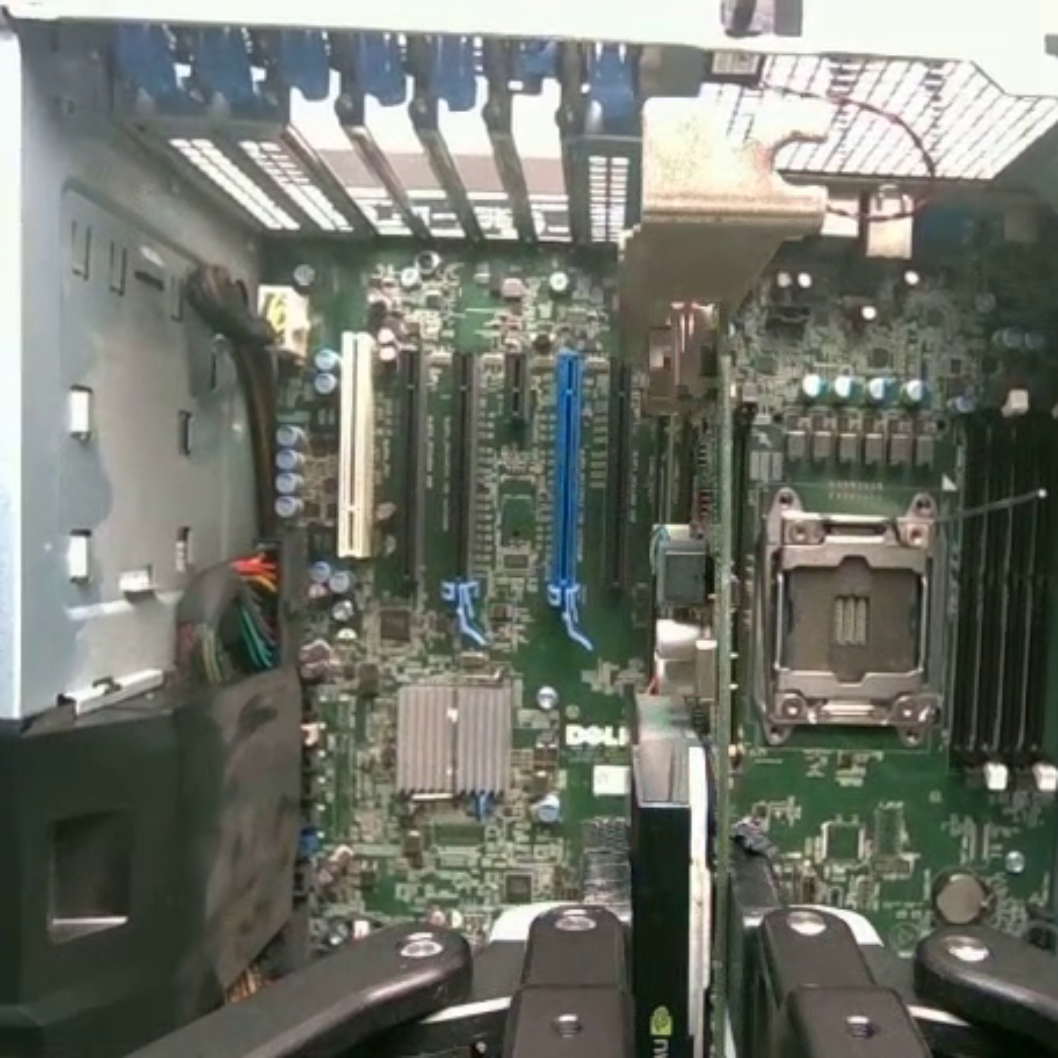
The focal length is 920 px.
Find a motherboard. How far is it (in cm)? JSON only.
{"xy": [506, 511], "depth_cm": 36.4}
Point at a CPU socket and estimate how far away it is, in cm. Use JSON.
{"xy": [843, 578], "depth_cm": 36.6}
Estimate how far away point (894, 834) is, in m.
0.375
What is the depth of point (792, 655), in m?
0.367
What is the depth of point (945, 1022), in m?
0.094
